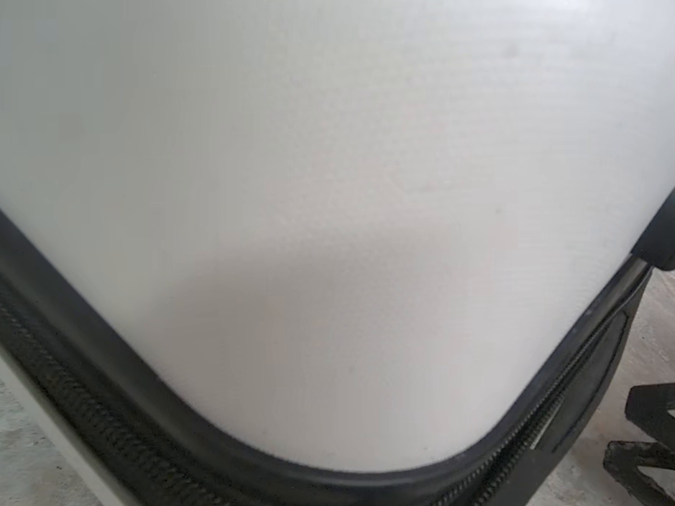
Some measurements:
Q: 3 cm: is the point at column 656, row 95 farther than that from the camera? Reply YES or NO.
A: YES
Q: Distance of the point at column 95, row 83 from the lens? Tell me briefly.
A: Roughly 7.0 cm from the viewpoint.
Q: Camera-to-point at column 429, row 328 range? Tell me briefly.
A: Maybe 6.5 cm.
Q: Give me the direct distance from the point at column 656, row 95 to the point at column 1, row 204. Tell me briefly.
A: It's about 10.5 cm.
Q: How far does the point at column 537, row 185 lie from the point of view of this shot? Tell me briefly.
A: It's roughly 6.1 cm from the lens.
Q: I'm wondering how far the point at column 295, row 181 is from the point at column 537, row 185. Tell me briefly.
A: roughly 3.0 cm
